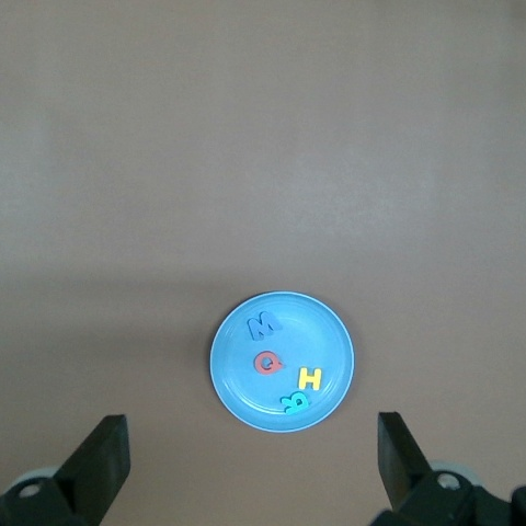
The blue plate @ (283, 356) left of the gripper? no
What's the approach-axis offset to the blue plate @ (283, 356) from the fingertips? 42.3 cm
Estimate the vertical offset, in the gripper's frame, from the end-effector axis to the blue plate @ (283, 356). down: 11.9 cm
